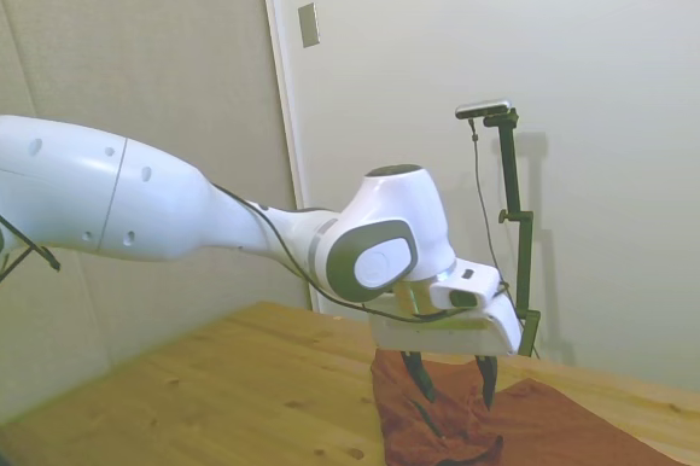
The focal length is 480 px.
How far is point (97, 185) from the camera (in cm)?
39.2
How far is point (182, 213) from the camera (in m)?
0.420
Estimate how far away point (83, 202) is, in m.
0.390
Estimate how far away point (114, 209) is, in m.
0.409
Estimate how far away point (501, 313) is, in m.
0.559
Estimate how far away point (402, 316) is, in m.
0.646
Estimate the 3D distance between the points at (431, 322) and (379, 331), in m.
0.083
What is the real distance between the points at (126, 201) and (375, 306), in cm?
36.9
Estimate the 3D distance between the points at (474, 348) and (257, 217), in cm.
31.4
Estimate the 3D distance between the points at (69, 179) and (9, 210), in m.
0.049
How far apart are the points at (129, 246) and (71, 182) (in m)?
0.068
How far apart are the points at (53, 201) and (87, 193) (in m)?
0.025
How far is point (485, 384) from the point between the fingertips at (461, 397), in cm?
6.0
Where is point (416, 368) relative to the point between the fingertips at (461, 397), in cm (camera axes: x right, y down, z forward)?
-6.2, -4.0, 0.3
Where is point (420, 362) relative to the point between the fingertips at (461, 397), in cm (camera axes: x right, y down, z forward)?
-5.9, -5.1, -0.6
